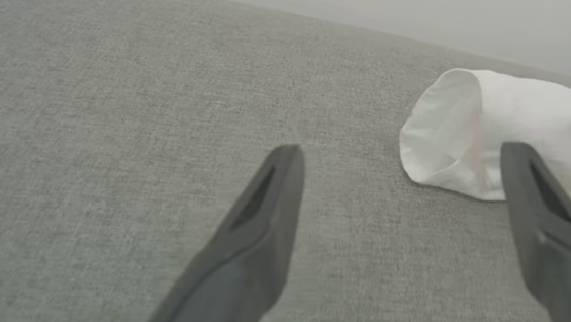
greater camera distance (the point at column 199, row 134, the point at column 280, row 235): The point at column 199, row 134.
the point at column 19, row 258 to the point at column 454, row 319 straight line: 152 mm.
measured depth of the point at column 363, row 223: 217 mm.
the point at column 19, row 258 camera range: 198 mm.
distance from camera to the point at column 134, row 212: 214 mm.
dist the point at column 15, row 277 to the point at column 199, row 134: 87 mm.
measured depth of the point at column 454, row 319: 189 mm.
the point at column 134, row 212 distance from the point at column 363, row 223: 88 mm.
